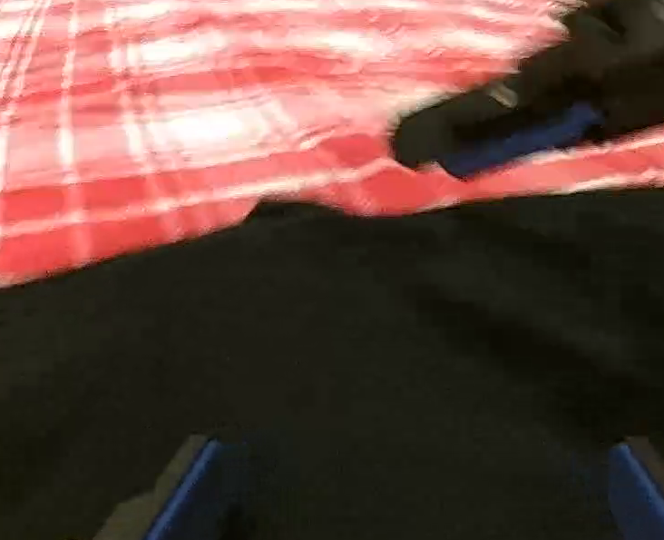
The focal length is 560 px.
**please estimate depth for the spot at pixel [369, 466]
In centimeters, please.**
13.6 cm

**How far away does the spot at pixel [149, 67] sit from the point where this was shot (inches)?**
14.8 in

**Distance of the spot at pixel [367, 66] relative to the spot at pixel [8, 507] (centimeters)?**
39.6 cm

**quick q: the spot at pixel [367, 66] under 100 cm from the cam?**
yes

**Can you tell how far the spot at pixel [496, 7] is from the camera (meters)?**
0.788 m

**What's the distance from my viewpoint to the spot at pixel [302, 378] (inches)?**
6.0 in

